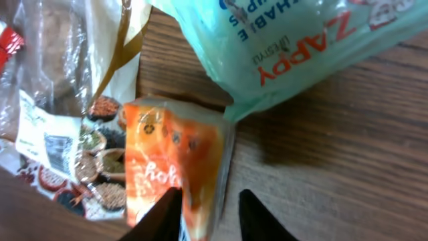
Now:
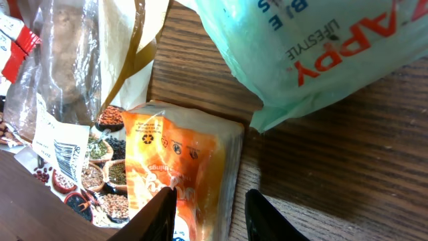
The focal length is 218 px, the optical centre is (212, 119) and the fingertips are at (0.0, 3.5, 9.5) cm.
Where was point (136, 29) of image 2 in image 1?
[123, 22]
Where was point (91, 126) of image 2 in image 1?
[83, 118]
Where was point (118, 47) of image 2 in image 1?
[107, 40]
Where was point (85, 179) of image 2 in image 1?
[78, 170]
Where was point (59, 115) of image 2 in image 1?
[49, 107]
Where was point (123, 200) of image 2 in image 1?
[118, 188]
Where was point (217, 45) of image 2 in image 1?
[195, 49]
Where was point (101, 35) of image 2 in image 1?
[90, 28]
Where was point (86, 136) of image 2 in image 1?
[78, 128]
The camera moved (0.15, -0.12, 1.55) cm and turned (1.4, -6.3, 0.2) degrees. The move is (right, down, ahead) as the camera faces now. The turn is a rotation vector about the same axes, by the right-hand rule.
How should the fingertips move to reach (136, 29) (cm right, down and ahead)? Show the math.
Match in image 1: (123, 22)
Lens distortion: small
Corrected for the turn = (123, 22) rotated by (-1.4, 6.3, -0.2) degrees = (150, 32)
Disparity in x = 150 - 136 = 14 px
Pixels from centre = 150 - 212 = -62 px
Depth = (focal length * move right - pixels from centre * move ahead) / disparity = (218 * 0.15 - (-62) * 1.55) / 14 = (32.7 - (-96.1)) / 14 = 128.8 / 14 = 9.2 cm
Right of the camera = (x - centre x) * depth / focal length = (136 - 212) * 9.2 / 218 = -3.2 cm
Down from the camera = (y - centre y) * depth / focal length = (29 - 119) * 9.2 / 218 = -3.8 cm
Offset = (right, down, depth) - fingertips = (-3.2, -3.8, 9.2) - (0.0, 3.5, 9.5) = (-3.2, -7.3, -0.3) cm
Would the fingertips close on that exact spot? no
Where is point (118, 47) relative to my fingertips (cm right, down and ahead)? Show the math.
Match in image 1: (107, 40)
Lens distortion: small, but the point shifts too little to triangulate reliably
Depth by eye ≈ 9.8 cm
Right of the camera = (x - centre x) * depth / focal length = (118 - 212) * 9.8 / 218 = -4.2 cm
Down from the camera = (y - centre y) * depth / focal length = (47 - 119) * 9.8 / 218 = -3.2 cm
Offset = (right, down, depth) - fingertips = (-4.2, -3.2, 9.8) - (0.0, 3.5, 9.5) = (-4.2, -6.7, 0.3) cm
Would the fingertips close on that exact spot? no
